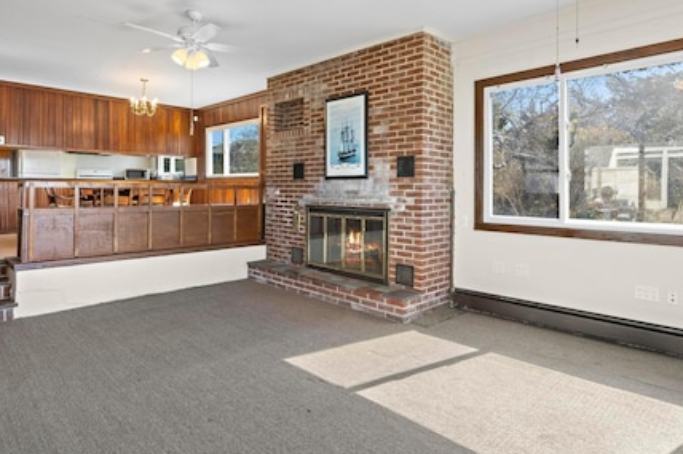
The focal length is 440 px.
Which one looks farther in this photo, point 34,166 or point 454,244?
point 34,166

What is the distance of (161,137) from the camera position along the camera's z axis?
834 centimetres

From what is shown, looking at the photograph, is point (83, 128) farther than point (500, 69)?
Yes

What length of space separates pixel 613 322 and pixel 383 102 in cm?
284

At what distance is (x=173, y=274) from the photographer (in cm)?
522

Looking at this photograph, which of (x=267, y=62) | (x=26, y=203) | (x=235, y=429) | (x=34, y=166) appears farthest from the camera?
(x=34, y=166)

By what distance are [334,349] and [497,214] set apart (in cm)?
223

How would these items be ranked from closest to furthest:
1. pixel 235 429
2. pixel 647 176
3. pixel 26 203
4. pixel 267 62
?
pixel 235 429
pixel 647 176
pixel 26 203
pixel 267 62

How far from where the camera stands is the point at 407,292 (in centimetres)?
439

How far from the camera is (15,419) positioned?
2299mm

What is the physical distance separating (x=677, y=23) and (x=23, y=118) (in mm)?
8294

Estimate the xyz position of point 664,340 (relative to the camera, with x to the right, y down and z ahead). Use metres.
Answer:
(2.41, 0.83, 3.53)

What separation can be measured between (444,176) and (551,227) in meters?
1.11

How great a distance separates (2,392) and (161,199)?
179 inches

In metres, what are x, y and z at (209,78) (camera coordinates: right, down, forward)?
(-1.98, -2.23, 6.27)

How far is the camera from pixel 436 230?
4.57 metres

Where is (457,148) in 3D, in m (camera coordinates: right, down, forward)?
(1.22, -0.85, 4.68)

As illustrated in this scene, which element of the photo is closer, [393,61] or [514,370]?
[514,370]

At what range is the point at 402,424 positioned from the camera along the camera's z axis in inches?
94.7

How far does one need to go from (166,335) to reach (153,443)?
5.36 feet

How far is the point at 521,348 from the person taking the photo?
3.60 meters

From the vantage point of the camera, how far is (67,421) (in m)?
2.31

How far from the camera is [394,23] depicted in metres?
4.11
